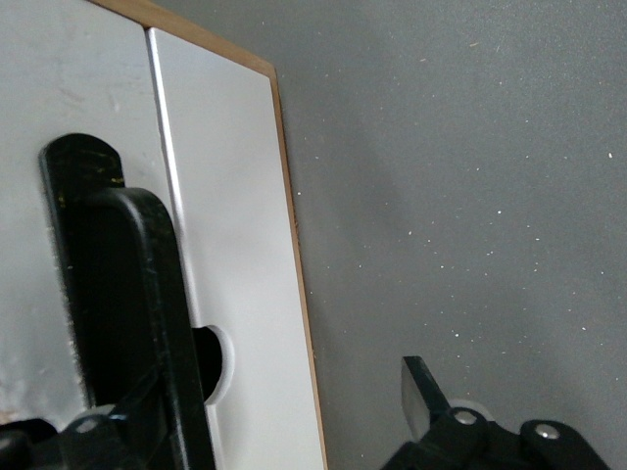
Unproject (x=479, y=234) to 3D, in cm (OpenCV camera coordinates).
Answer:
(9.9, -0.3, 23.0)

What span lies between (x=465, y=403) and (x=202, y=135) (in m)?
0.230

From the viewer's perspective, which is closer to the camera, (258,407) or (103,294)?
(103,294)

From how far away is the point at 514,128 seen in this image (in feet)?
0.702

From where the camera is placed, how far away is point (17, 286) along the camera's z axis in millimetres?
117

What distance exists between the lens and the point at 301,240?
11.15 inches

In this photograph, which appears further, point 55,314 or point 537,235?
point 537,235

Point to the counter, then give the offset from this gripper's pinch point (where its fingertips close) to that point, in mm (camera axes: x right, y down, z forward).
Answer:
(460, 176), offset (98, -100, 65)

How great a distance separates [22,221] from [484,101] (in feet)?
0.746

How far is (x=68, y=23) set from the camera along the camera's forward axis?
5.35 inches

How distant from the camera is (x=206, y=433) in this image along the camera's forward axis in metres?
0.142

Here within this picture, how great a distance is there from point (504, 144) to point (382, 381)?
0.177m

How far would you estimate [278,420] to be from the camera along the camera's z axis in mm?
237

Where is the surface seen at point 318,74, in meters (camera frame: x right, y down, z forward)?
(0.002, -0.112, 0.258)

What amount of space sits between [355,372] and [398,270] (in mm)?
86

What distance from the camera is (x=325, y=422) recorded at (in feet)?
0.975

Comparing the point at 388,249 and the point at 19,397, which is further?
the point at 388,249

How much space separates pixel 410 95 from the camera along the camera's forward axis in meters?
0.235
